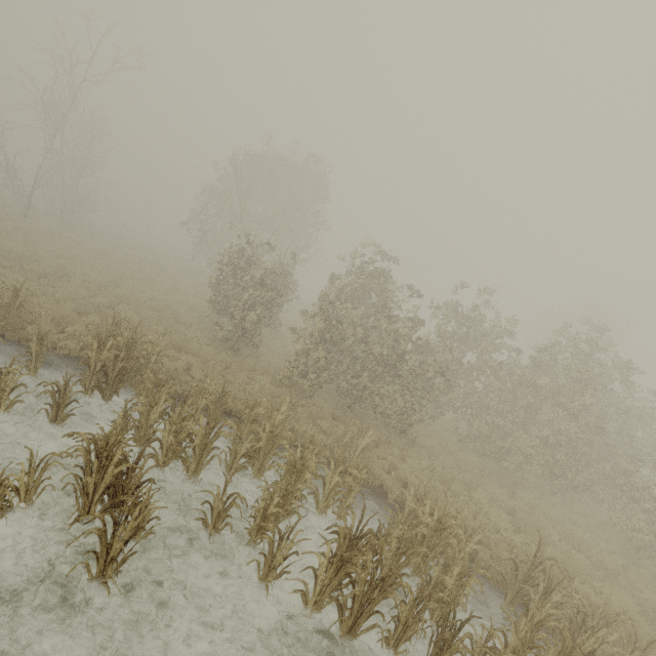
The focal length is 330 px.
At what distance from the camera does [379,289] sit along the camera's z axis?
47.9ft

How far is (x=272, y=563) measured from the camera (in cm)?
534

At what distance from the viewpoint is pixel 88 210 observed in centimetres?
2872

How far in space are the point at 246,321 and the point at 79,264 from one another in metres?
11.3

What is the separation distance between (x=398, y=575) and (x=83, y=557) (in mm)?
4812

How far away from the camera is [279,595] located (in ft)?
18.5

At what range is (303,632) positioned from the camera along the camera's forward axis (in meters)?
5.24

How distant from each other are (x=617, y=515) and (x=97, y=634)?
49.0 ft

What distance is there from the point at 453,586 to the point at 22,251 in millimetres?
20690

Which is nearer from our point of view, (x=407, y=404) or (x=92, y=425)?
(x=92, y=425)

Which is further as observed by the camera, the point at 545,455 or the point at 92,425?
the point at 545,455

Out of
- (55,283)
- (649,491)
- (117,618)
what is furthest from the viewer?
(55,283)

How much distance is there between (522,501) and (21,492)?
13790 mm

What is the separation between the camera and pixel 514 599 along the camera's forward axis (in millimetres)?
6973

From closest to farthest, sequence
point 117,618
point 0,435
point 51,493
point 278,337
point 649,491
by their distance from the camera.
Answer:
point 117,618 < point 51,493 < point 0,435 < point 649,491 < point 278,337

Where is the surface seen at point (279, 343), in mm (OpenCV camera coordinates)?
(-2739, 894, 18453)

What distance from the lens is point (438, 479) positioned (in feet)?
34.1

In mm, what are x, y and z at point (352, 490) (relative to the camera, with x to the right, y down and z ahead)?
(540, 3641, 7352)

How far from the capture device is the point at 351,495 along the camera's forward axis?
24.1 ft

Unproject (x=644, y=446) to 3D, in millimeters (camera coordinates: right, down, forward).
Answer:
(14114, 5284, 14641)

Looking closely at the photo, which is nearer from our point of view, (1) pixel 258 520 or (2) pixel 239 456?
(1) pixel 258 520

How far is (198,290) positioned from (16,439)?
706 inches

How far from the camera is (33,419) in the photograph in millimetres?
7047
